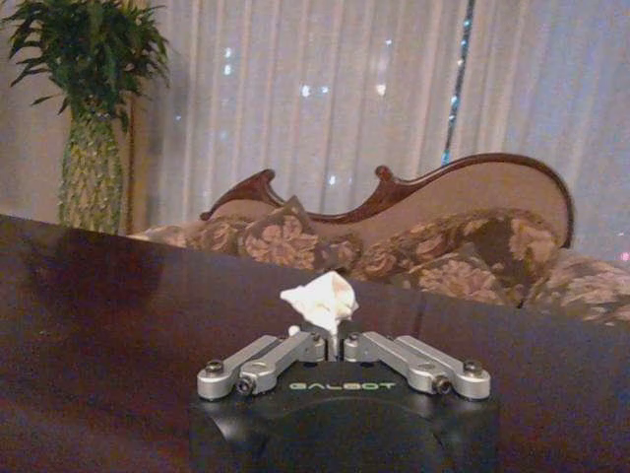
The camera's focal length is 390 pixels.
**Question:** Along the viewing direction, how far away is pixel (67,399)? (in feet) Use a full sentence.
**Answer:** Pixel (67,399) sits 0.9 ft from the camera.

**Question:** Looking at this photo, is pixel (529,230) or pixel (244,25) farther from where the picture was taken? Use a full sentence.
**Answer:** In this photo, of pixel (529,230) and pixel (244,25), the more distant one is pixel (244,25).

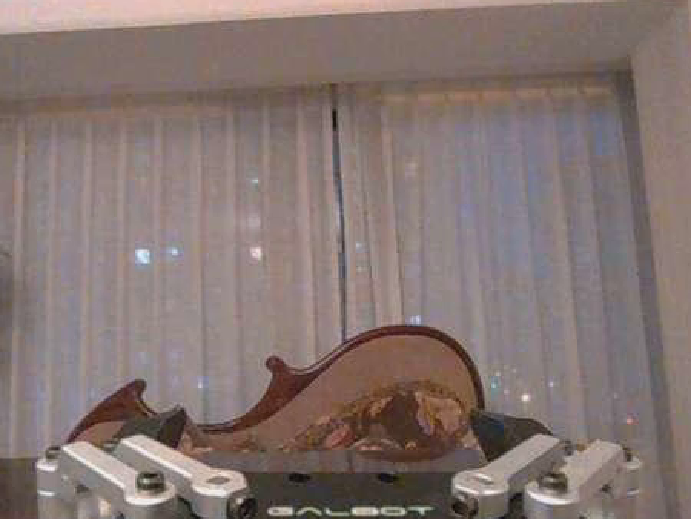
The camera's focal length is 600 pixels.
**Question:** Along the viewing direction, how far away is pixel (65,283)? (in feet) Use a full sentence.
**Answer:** Pixel (65,283) sits 10.0 ft from the camera.

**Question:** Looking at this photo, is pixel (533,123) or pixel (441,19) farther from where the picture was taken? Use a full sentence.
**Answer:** In this photo, of pixel (533,123) and pixel (441,19), the more distant one is pixel (533,123).

